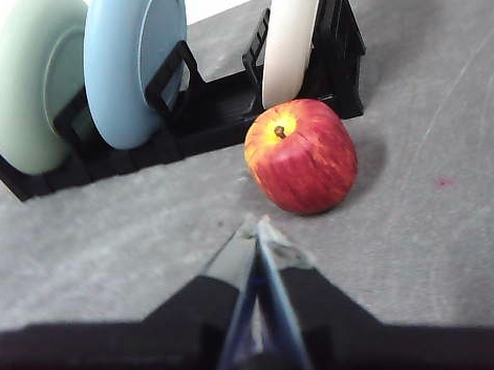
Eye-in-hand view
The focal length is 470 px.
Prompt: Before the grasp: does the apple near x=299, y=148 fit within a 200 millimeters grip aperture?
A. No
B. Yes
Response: B

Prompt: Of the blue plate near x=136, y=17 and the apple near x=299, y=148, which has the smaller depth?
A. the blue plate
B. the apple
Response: B

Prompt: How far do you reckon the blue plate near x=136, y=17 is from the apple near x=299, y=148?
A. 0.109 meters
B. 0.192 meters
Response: B

